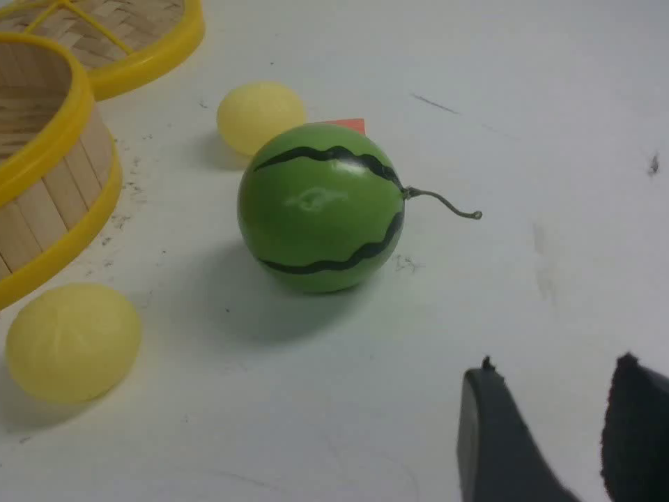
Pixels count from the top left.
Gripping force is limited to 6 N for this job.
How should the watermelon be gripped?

Gently, around its round body

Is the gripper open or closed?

The gripper is open, with a gap between its fingers.

Are the camera and the stem located at (445, 202) separated by more than 8 inches?

yes

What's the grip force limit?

The grip force limit is 6 N.

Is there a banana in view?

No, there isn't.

